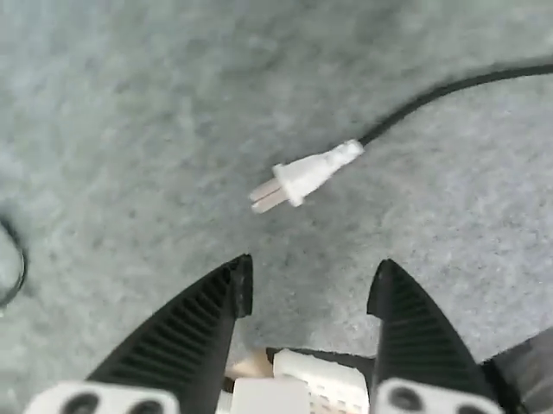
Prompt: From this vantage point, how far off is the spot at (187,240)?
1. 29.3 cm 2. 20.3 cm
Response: 2

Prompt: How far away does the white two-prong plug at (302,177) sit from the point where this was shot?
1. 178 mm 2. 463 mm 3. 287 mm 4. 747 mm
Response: 1

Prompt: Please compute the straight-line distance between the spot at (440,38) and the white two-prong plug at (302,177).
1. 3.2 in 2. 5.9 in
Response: 1

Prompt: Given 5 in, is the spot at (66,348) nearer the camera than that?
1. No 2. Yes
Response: 1

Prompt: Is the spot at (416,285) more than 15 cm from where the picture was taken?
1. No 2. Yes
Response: 1

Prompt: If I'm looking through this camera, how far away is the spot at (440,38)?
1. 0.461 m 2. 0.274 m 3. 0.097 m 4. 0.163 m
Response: 4

